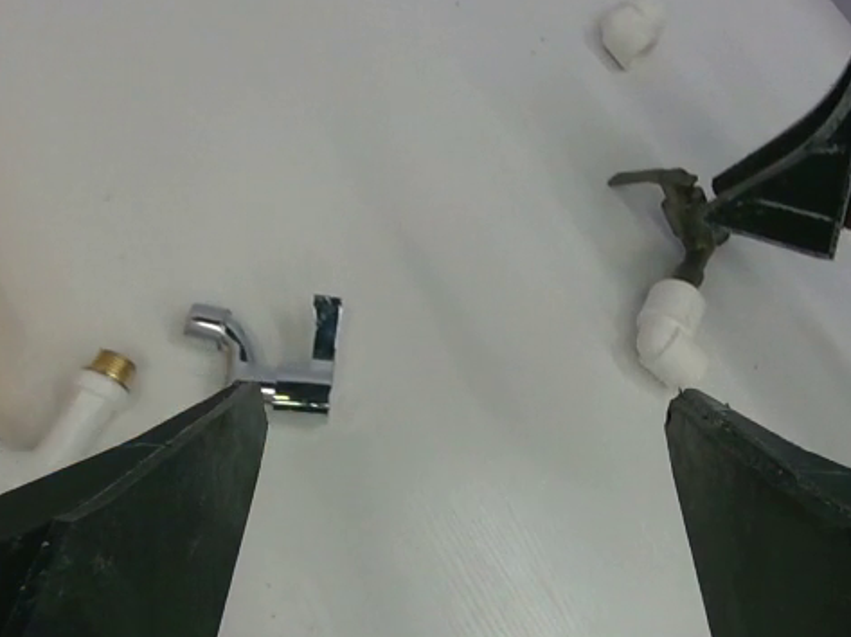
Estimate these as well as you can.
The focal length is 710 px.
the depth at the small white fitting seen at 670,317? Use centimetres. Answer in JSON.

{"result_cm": 44.5}

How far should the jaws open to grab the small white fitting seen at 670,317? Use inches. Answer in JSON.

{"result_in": 1.4}

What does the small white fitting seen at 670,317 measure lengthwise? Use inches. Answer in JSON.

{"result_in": 2.7}

